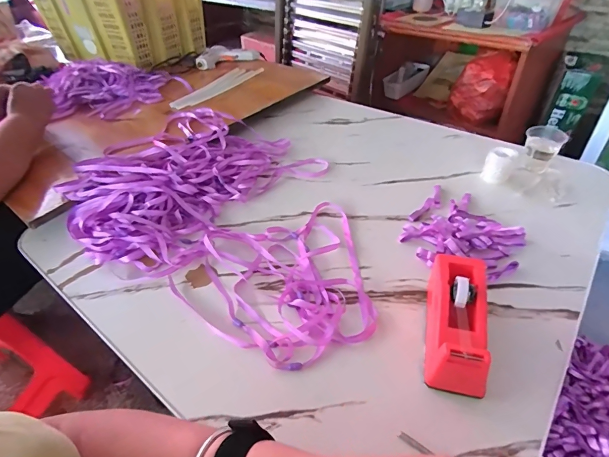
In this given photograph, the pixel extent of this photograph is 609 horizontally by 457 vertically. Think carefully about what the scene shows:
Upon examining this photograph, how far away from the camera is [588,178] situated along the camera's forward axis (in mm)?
690

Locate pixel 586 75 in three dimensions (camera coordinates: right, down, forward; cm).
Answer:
(107.2, -58.0, 139.3)

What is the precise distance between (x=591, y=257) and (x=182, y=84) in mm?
1094

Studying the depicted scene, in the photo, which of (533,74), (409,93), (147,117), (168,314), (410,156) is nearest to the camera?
(168,314)

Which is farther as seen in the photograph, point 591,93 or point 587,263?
point 591,93

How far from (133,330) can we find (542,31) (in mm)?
1528

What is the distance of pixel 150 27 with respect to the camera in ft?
3.739

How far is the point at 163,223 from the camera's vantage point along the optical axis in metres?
0.616

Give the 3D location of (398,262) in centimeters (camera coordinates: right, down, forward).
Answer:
(14.0, 5.1, 55.0)

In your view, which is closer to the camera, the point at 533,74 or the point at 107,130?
the point at 107,130

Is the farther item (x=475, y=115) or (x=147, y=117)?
(x=475, y=115)

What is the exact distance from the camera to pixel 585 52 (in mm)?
1608

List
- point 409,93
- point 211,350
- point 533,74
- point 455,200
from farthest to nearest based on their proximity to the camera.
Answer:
point 409,93 → point 533,74 → point 455,200 → point 211,350

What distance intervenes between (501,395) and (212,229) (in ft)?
1.534

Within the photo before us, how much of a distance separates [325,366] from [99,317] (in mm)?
329

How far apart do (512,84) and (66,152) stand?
144.1 cm

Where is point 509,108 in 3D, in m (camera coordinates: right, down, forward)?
(0.791, -0.462, 1.412)

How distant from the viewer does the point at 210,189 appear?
69.5 cm

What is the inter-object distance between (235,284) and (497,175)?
0.518m

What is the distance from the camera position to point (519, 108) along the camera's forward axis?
4.870 feet

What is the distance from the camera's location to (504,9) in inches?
51.65

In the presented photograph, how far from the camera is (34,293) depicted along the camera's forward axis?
1421mm

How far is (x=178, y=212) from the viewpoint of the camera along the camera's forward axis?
2.121 feet
